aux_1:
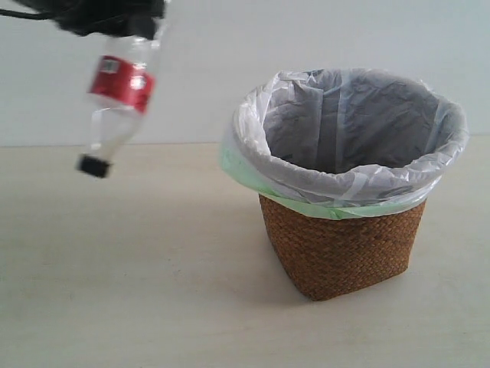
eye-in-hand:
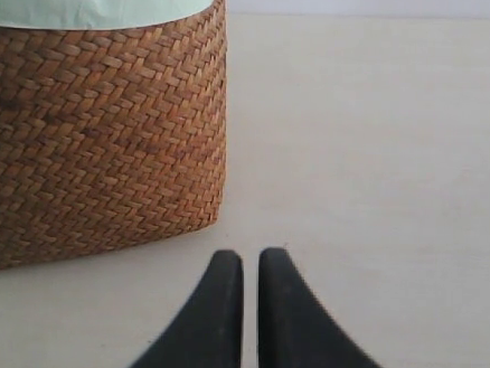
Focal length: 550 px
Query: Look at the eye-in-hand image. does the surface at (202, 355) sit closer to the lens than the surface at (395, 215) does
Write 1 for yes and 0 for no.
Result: 1
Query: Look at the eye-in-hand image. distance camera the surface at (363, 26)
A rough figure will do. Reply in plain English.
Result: In camera coordinates, the surface at (363, 26) has a depth of 62 centimetres.
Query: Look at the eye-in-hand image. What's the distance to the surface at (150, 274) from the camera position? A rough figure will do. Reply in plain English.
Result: In camera coordinates, the surface at (150, 274) has a depth of 34 centimetres.
